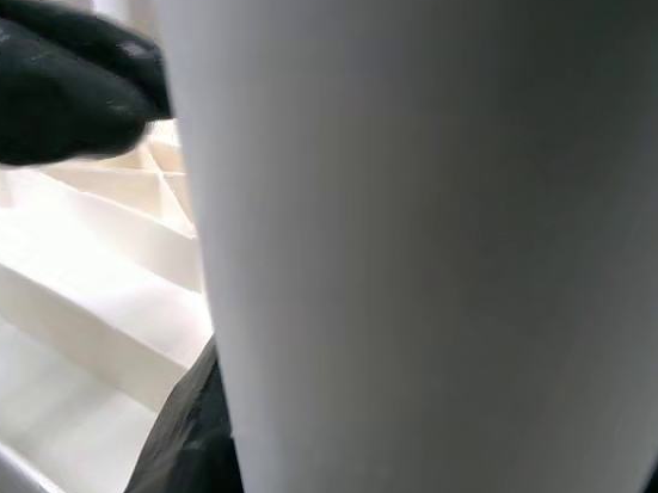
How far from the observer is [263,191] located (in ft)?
0.160

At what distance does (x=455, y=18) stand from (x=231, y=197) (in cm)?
2.9

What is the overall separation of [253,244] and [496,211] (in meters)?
0.025

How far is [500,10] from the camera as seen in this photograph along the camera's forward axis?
0.116ft

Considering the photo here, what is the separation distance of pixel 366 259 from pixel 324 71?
17mm

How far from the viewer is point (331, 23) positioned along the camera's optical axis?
39 mm

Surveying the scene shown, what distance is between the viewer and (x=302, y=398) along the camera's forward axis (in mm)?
55

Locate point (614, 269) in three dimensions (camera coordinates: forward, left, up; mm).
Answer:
(44, -27, -2)

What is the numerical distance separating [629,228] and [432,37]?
25 mm

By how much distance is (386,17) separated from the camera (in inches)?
1.45

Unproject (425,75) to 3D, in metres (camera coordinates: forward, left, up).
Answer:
(0.038, -0.008, 0.013)

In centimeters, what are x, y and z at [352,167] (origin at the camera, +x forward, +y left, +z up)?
(4.2, -0.2, 0.7)

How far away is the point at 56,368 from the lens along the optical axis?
0.201 m

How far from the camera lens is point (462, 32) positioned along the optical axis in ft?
0.118

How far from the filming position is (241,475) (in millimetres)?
64

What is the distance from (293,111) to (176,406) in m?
0.044

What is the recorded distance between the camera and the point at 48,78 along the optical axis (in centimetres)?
9.8
